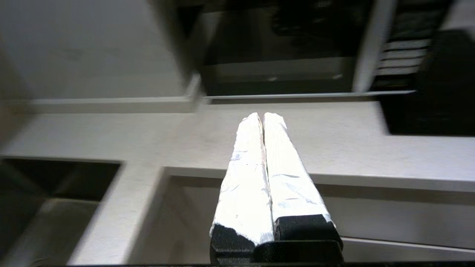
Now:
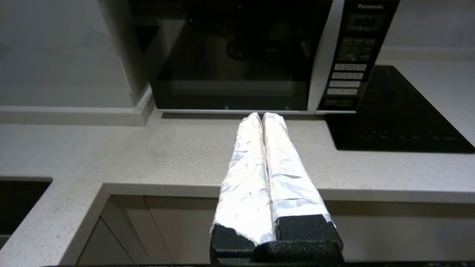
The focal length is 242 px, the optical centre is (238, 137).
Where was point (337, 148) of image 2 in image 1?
[389, 132]
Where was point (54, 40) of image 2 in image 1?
[114, 41]
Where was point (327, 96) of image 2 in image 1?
[380, 76]
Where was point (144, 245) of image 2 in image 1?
[200, 215]
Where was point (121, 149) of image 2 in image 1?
[176, 135]
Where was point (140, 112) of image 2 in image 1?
[190, 100]
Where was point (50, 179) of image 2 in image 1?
[123, 162]
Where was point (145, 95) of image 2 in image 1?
[194, 83]
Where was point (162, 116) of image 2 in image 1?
[211, 102]
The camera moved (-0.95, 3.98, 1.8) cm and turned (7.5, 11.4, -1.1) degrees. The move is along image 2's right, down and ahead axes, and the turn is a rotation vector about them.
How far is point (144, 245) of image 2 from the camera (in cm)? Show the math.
Same point in image 1: (200, 215)
Lens distortion: small
Corrected for the turn = (200, 215) rotated by (-7.5, -11.4, 1.1) degrees = (143, 256)
Parallax in y = 256 - 245 = 11 px
Pixels from centre = 256 - 137 = 119 px
Depth = (focal length * move down - pixels from centre * move ahead) / parallax = (242 * 3.98 - 119 * 1.8) / 11 = (963.16 - 214.2) / 11 = 748.96 / 11 = 68.1 cm
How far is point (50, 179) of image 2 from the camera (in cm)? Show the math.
Same point in image 1: (123, 162)
Lens distortion: small
Corrected for the turn = (123, 162) rotated by (-7.5, -11.4, 1.1) degrees = (52, 197)
Parallax in y = 197 - 179 = 18 px
Pixels from centre = 197 - 137 = 60 px
Depth = (focal length * move down - pixels from centre * move ahead) / parallax = (242 * 3.98 - 60 * 1.8) / 18 = (963.16 - 108) / 18 = 855.16 / 18 = 47.5 cm
